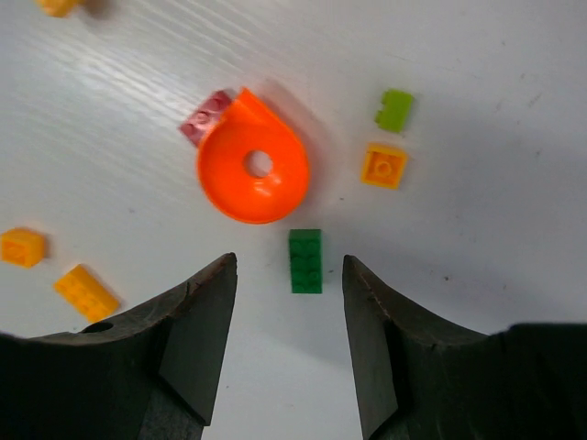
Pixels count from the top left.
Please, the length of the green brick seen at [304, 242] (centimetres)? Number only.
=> 3.2
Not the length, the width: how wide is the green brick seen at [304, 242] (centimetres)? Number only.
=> 1.5
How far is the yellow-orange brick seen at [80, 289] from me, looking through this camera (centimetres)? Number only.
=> 19.5
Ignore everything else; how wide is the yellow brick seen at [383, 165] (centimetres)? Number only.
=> 1.7
